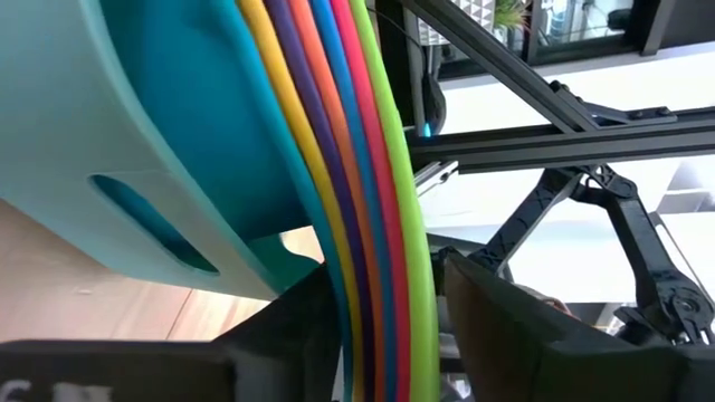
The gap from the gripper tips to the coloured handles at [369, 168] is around 43 mm.
